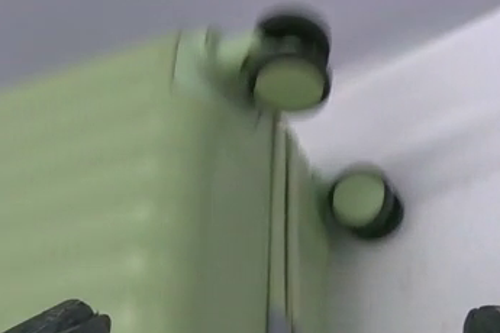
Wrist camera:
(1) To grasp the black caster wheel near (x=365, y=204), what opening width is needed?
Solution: 2.1 inches
